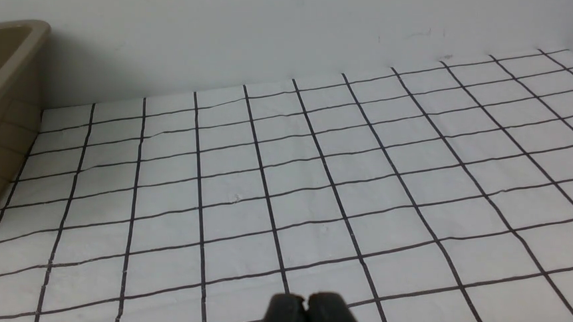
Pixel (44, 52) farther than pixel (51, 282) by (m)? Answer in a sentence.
The depth of pixel (44, 52) exceeds that of pixel (51, 282) by 0.186 m.
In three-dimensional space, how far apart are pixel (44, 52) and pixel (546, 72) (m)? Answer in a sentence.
Pixel (546, 72) lies at a distance from pixel (44, 52) of about 0.462 m.
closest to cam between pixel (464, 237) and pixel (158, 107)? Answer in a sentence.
When pixel (464, 237) and pixel (158, 107) are compared by distance to the camera, the closer is pixel (464, 237).
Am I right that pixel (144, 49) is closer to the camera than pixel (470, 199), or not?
no
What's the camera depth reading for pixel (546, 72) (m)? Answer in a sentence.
In this image, the depth of pixel (546, 72) is roughly 0.565 m.
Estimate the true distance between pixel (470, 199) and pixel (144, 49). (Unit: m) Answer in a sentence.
Pixel (470, 199) and pixel (144, 49) are 0.327 m apart.
